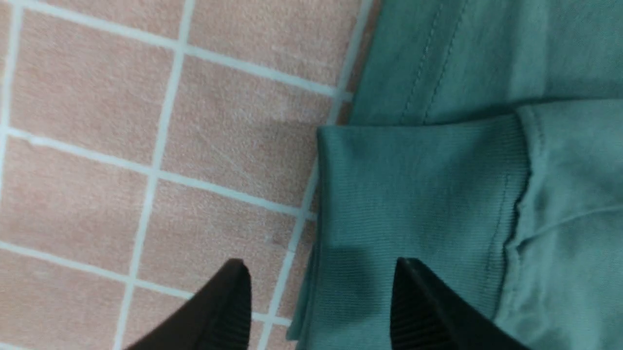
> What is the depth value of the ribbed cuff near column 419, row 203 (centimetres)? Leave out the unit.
13.8
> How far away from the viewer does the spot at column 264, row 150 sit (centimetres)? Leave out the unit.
14.2
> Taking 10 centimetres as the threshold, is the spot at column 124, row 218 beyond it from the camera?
yep
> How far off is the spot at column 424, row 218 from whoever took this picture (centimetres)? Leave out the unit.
13.9
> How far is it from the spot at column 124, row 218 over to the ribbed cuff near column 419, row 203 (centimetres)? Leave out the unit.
9.9
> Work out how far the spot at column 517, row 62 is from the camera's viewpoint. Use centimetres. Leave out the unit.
13.0
